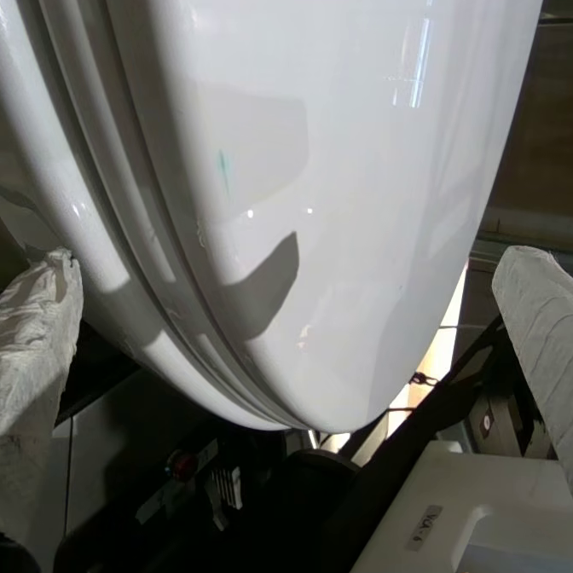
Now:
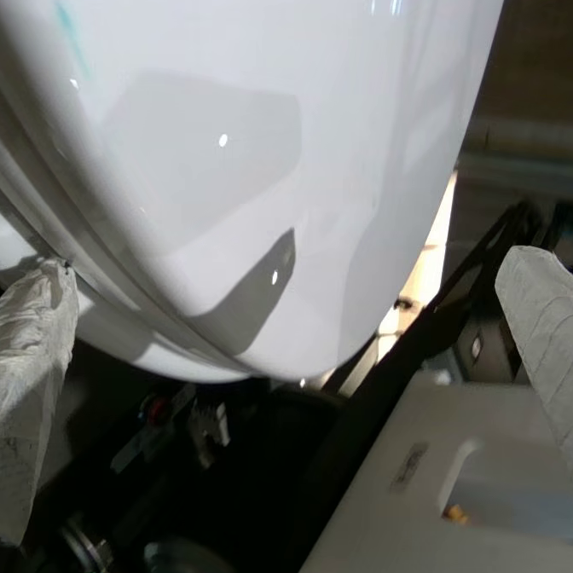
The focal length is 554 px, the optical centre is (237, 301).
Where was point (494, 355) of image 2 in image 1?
[504, 431]
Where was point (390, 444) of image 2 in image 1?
[406, 506]
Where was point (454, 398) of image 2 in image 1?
[466, 465]
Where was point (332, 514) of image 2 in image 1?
[350, 570]
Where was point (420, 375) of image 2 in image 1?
[435, 444]
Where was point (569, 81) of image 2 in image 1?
out of view
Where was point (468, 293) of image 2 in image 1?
[479, 372]
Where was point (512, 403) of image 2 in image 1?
[522, 472]
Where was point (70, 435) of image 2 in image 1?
[105, 481]
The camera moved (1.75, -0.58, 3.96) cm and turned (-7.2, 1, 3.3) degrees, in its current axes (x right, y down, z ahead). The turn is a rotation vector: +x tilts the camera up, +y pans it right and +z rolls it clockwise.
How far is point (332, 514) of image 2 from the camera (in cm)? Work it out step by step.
Same point in image 1: (350, 570)
Lens distortion: small
Without the rotation = (350, 570) rotated by (7.2, -1, -3.3) degrees = (347, 482)
Parallax in y = 482 - 514 = -32 px
Pixels from centre = 482 - 301 = 181 px
Depth = (focal length * move down - pixels from centre * move ahead) / parallax = (554 * (-0.58) - 181 * 3.96) / (-32) = (-321.32 - 716.76) / (-32) = -1038.08 / (-32) = 32.4 cm
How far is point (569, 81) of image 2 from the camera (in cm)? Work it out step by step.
Same point in image 1: out of view, so can't triangulate
Estimated depth ≈ 123.4 cm
